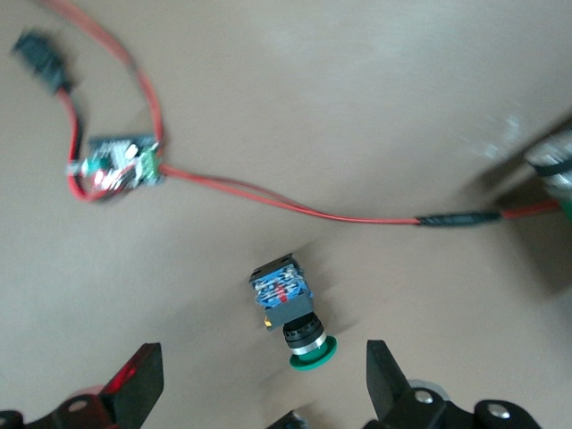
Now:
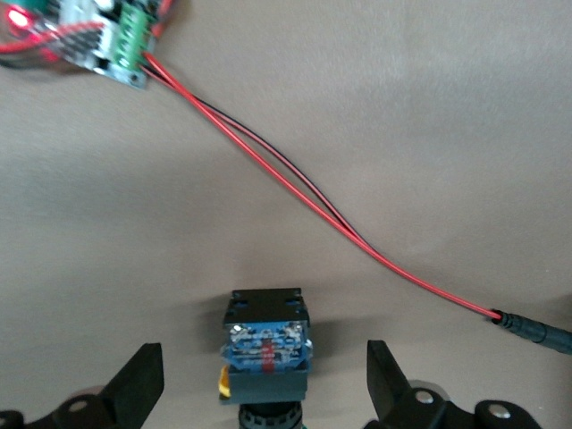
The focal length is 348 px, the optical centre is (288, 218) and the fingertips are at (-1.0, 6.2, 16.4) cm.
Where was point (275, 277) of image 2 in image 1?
[273, 251]
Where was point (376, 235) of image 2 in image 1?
[320, 204]
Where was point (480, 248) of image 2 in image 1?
[386, 184]
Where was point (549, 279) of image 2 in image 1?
[441, 184]
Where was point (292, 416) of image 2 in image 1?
[312, 325]
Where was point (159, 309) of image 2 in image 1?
[218, 295]
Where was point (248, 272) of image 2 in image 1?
[257, 255]
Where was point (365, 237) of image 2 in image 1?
[313, 207]
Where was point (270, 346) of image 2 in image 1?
[278, 285]
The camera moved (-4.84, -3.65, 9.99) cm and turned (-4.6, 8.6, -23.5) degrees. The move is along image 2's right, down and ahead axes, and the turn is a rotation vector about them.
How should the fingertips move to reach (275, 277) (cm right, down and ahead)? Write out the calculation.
Same point in image 1: (273, 251)
Lens distortion: small
With the camera's turn undone = (273, 251) rotated by (4.6, -8.6, 23.5) degrees = (215, 205)
Shift in y = 205 - 277 = -72 px
Pixels from centre = 205 - 218 = -13 px
Depth = (focal length * move down - pixels from centre * move ahead) / shift = (348 * (-3.65) - (-13) * 9.99) / (-72) = (-1270.2 - (-129.87)) / (-72) = -1140.33 / (-72) = 15.8 cm
Right of the camera = (x - centre x) * depth / focal length = (275 - 288) * 15.8 / 348 = -0.6 cm
Down from the camera = (y - centre y) * depth / focal length = (277 - 218) * 15.8 / 348 = 2.7 cm
From the fingertips = (right, down, depth) - fingertips = (-0.6, 2.7, 15.8) - (-1.0, 6.2, 16.4) = (0.4, -3.5, -0.6) cm
Between the fingers? no
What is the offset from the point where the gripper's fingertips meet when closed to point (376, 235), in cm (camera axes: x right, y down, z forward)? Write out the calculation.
Same point in image 1: (320, 204)
Lens distortion: small
With the camera's turn undone = (320, 204) rotated by (4.6, -8.6, 23.5) degrees = (278, 180)
Shift in x = 278 - 376 = -98 px
Pixels from centre = 278 - 288 = -10 px
Depth = (focal length * move right - pixels from centre * move ahead) / shift = (348 * (-4.84) - (-10) * 9.99) / (-98) = (-1684.32 - (-99.9)) / (-98) = -1584.42 / (-98) = 16.2 cm
Right of the camera = (x - centre x) * depth / focal length = (376 - 288) * 16.2 / 348 = 4.1 cm
Down from the camera = (y - centre y) * depth / focal length = (235 - 218) * 16.2 / 348 = 0.8 cm
From the fingertips = (right, down, depth) - fingertips = (4.1, 0.8, 16.2) - (-1.0, 6.2, 16.4) = (5.1, -5.4, -0.2) cm
Between the fingers? no
